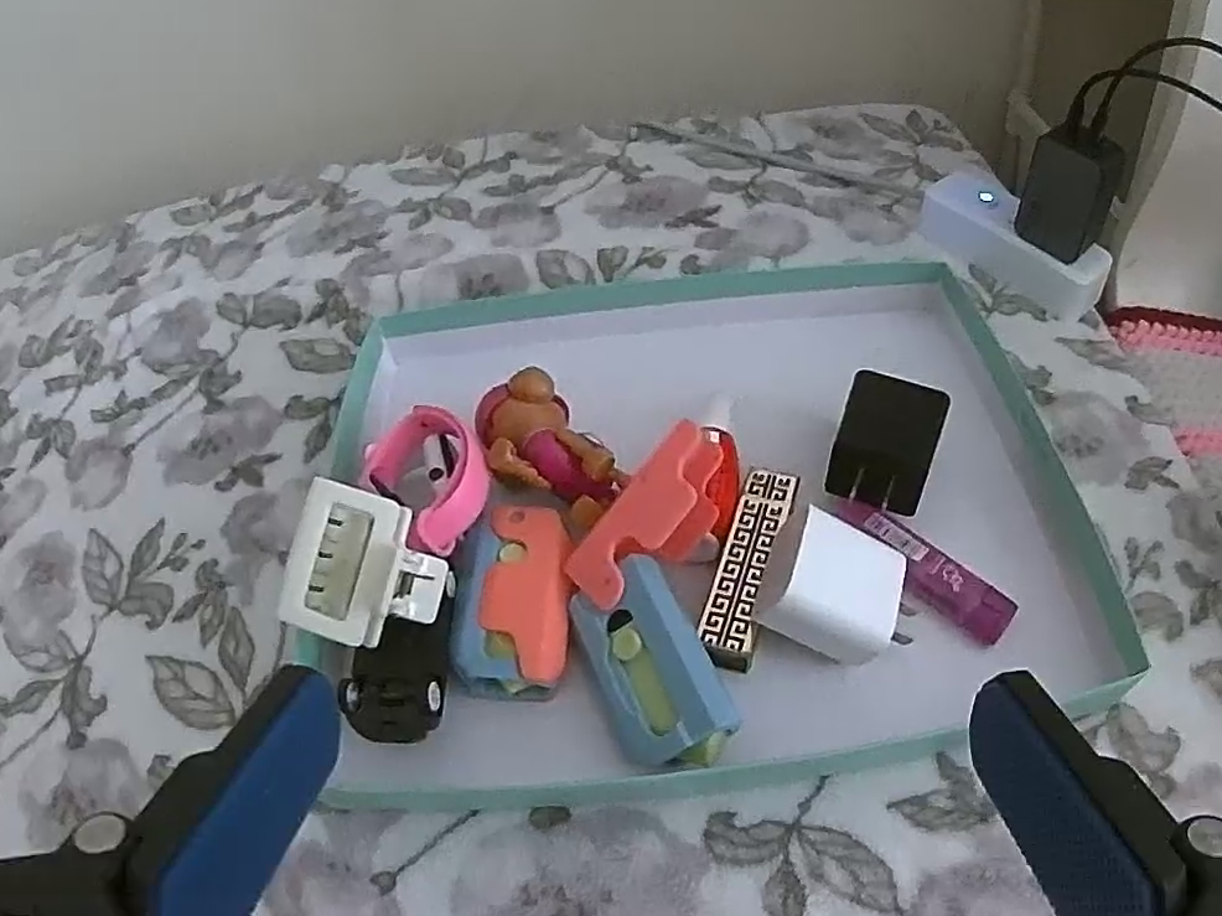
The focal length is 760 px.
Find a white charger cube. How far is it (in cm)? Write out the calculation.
Pixel: (830, 591)
Edges: (807, 646), (861, 532)
Apparent size = sqrt((861 - 807)**2 + (646 - 532)**2) = 126 px
Real size ~ 4.3 cm
Distance = focal length * real size / apparent size = 760 * 4.3 / 126 = 25.9 cm
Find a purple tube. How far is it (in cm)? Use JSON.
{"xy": [947, 585], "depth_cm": 26.2}
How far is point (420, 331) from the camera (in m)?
0.366
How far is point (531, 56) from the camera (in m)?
0.538
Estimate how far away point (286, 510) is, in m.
0.322
